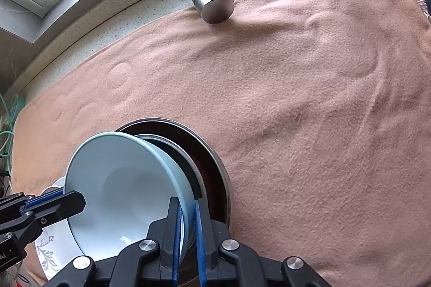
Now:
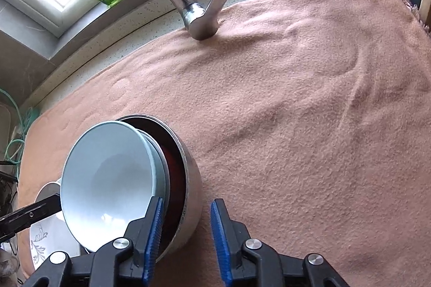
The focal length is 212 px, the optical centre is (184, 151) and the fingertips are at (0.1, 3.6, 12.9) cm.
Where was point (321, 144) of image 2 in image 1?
[343, 148]
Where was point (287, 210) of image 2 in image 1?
[308, 211]
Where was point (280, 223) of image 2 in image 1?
[302, 223]
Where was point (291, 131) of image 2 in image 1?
[315, 134]
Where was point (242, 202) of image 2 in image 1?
[266, 204]
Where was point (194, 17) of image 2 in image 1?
[208, 0]
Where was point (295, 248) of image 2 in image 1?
[314, 246]
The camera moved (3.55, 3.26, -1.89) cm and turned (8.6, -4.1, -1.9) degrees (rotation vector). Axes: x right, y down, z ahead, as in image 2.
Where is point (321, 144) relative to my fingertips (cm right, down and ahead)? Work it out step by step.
In image 1: (343, 148)
Lens distortion: too large to triangulate
Estimated depth ≈ 16.8 cm
Right of the camera ≈ 12.8 cm
Down from the camera ≈ -0.6 cm
Offset = (right, down, depth) − fingertips = (12.8, -0.6, 16.8) − (0.1, 3.6, 12.9) = (12.7, -4.2, 3.9) cm
Would the fingertips close on that exact spot? no
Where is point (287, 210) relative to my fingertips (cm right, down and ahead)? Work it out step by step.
In image 1: (308, 211)
Lens distortion: too large to triangulate
Estimated depth ≈ 17.1 cm
Right of the camera ≈ 9.3 cm
Down from the camera ≈ 5.4 cm
Offset = (right, down, depth) − fingertips = (9.3, 5.4, 17.1) − (0.1, 3.6, 12.9) = (9.2, 1.8, 4.2) cm
Would the fingertips close on that exact spot? no
